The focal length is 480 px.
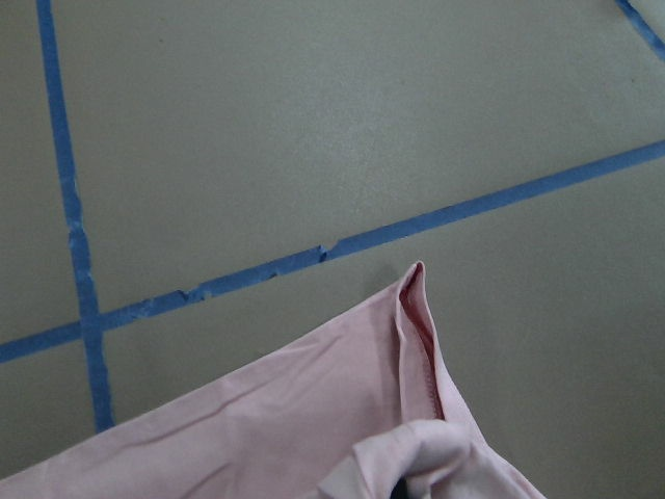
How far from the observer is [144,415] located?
0.23 meters

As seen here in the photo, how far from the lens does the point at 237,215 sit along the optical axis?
0.28 meters

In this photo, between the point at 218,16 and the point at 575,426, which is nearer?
the point at 575,426

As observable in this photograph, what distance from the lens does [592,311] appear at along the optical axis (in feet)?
0.84

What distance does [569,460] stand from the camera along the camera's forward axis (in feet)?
0.75

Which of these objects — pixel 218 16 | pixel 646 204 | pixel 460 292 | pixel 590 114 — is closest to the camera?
pixel 460 292

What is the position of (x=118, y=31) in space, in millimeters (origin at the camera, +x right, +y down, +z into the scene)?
(-149, -150, 332)

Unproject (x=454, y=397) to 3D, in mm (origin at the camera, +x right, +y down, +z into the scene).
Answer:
(59, 73, 236)

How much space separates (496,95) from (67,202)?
27.3cm

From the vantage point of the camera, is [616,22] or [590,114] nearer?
[590,114]

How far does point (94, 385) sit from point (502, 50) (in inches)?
12.71

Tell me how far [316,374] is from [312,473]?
0.144 feet

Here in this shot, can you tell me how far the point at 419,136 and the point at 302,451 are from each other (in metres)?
0.19

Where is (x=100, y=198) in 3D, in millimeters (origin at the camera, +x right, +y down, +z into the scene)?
(-136, -29, 279)

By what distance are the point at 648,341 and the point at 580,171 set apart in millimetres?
105

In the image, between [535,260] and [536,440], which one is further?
[535,260]

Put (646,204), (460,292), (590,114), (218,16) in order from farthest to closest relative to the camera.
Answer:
(218,16) → (590,114) → (646,204) → (460,292)

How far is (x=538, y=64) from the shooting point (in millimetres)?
324

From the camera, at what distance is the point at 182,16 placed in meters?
0.34

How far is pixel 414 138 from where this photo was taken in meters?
0.30

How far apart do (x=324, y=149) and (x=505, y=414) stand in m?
0.18

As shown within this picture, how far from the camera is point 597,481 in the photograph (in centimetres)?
22.4

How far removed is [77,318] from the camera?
250 millimetres
